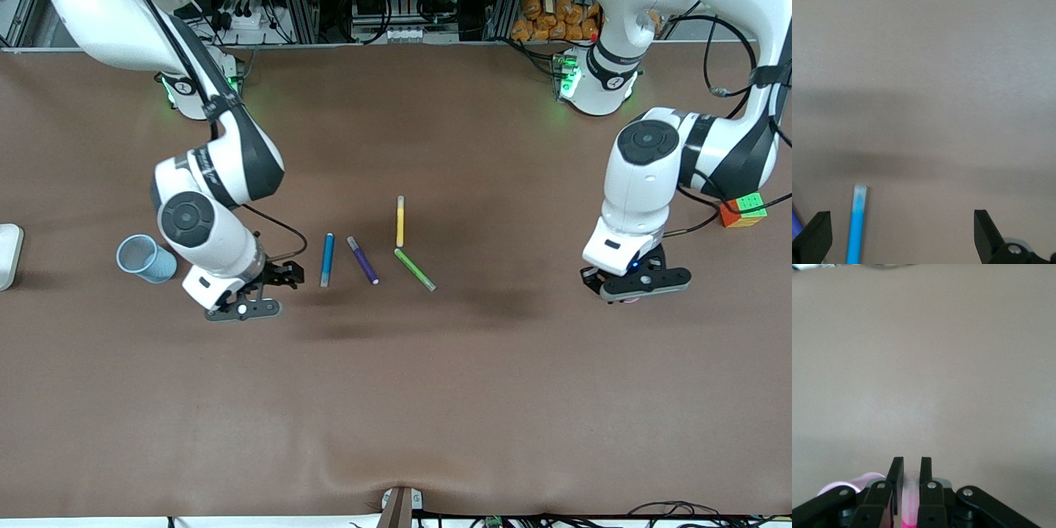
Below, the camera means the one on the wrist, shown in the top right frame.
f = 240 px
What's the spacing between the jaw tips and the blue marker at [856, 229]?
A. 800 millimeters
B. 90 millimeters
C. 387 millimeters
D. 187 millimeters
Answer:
D. 187 millimeters
